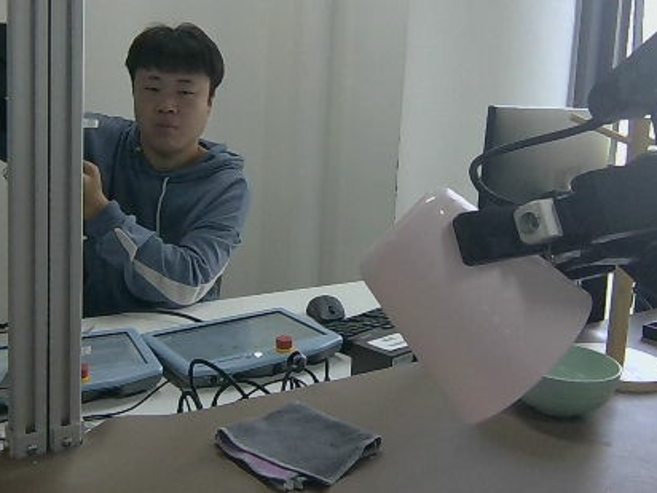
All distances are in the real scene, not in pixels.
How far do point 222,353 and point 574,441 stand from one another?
1.930 ft

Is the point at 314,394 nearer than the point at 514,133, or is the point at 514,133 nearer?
the point at 314,394

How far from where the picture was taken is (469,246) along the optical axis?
0.328 m

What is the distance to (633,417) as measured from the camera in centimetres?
87.8

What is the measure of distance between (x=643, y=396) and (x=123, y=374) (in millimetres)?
710

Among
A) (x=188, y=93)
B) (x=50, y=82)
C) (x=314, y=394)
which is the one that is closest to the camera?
(x=50, y=82)

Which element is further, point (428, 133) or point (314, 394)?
point (428, 133)

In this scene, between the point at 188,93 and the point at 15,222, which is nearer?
the point at 15,222

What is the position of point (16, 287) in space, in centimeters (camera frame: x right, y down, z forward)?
(-28.2, 3.7, 66.8)

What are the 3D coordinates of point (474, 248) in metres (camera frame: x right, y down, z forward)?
(0.064, 0.001, 0.328)

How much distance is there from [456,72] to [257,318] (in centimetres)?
154.2

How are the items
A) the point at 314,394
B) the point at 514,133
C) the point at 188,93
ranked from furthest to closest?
the point at 188,93 → the point at 514,133 → the point at 314,394

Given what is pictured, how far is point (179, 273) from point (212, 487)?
0.809 meters

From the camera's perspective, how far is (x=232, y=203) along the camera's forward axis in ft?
5.293

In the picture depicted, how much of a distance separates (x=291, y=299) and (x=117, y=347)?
1.600ft

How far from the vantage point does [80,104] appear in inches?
26.37

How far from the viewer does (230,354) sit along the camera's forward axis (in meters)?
1.208

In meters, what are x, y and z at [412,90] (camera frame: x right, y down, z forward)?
(0.283, -0.528, 2.486)

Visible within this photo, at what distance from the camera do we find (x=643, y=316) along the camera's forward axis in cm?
128.6

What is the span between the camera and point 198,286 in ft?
4.878

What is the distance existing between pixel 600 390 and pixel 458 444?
0.581 ft

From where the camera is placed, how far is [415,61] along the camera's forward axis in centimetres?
247.1

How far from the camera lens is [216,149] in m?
1.680
